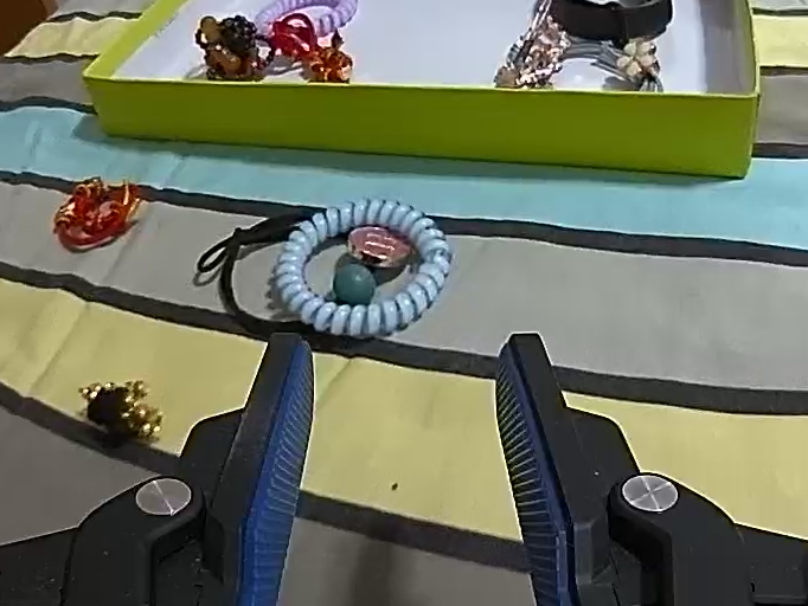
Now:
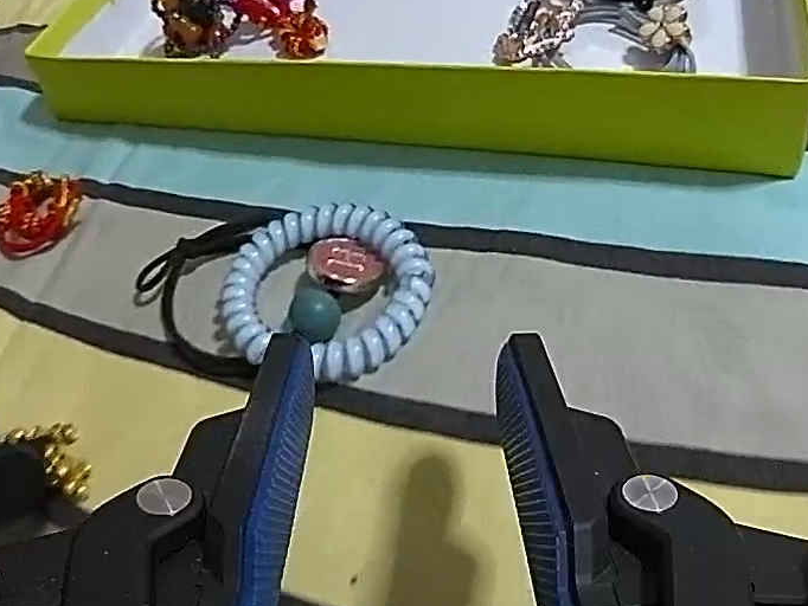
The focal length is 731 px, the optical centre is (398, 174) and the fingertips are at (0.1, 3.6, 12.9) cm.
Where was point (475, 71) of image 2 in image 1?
[480, 92]
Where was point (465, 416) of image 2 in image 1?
[478, 358]
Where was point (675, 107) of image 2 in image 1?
[645, 121]
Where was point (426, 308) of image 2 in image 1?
[446, 278]
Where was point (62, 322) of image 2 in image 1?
[127, 301]
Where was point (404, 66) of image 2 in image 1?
[420, 89]
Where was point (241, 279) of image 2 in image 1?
[291, 258]
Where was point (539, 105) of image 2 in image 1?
[533, 122]
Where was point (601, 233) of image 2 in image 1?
[584, 222]
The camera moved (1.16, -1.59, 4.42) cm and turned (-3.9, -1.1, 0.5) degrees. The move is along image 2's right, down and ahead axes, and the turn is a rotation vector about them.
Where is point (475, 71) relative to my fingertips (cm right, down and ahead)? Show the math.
In image 1: (480, 92)
Lens distortion: small
Without the rotation = (480, 92) rotated by (3.9, 1.1, -0.5) degrees = (494, 40)
Disparity in y = 40 - 71 = -31 px
Pixels from centre = 40 - 174 = -134 px
Depth = (focal length × move down - pixels from centre × move ahead) / disparity = (731 × (-1.59) - (-134) × 4.42) / (-31) = (-1162.29 - (-592.28)) / (-31) = -570.01 / (-31) = 18.4 cm
Right of the camera = (x - centre x) × depth / focal length = (475 - 398) × 18.4 / 731 = 1.9 cm
Down from the camera = (y - centre y) × depth / focal length = (71 - 174) × 18.4 / 731 = -2.6 cm
Offset = (right, down, depth) - fingertips = (1.9, -2.6, 18.4) - (0.1, 3.6, 12.9) = (1.8, -6.2, 5.5) cm
If I closed now, would that point be between the fingertips? no
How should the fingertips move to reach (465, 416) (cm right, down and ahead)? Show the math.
In image 1: (478, 358)
Lens distortion: small
Without the rotation = (478, 358) rotated by (3.9, 1.1, -0.5) degrees = (492, 306)
Disparity in y = 306 - 416 = -110 px
Pixels from centre = 306 - 174 = 132 px
Depth = (focal length × move down - pixels from centre × move ahead) / disparity = (731 × (-1.59) - 132 × 4.42) / (-110) = (-1162.29 - 583.44) / (-110) = -1745.73 / (-110) = 15.9 cm
Right of the camera ≈ 1.5 cm
Down from the camera ≈ 5.4 cm
Offset = (right, down, depth) - fingertips = (1.5, 5.4, 15.9) - (0.1, 3.6, 12.9) = (1.4, 1.8, 3.0) cm
If I closed now, would that point be between the fingertips? no
